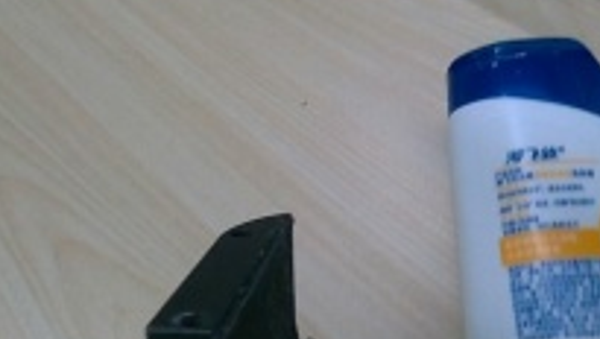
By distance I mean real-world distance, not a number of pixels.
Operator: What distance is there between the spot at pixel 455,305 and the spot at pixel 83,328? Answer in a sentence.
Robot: I'd say 11.1 centimetres.
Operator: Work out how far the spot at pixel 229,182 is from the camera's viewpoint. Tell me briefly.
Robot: Close to 21.7 centimetres.
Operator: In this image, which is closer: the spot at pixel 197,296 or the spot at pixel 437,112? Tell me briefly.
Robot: Closer: the spot at pixel 197,296
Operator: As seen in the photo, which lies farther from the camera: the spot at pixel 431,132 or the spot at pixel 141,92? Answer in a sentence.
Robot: The spot at pixel 141,92 is further.
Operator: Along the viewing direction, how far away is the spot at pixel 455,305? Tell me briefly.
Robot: Approximately 17.1 centimetres.
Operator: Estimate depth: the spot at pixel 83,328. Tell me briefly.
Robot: Maybe 19.9 centimetres.
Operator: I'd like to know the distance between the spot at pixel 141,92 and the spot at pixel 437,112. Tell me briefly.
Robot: Straight line: 11.3 centimetres.
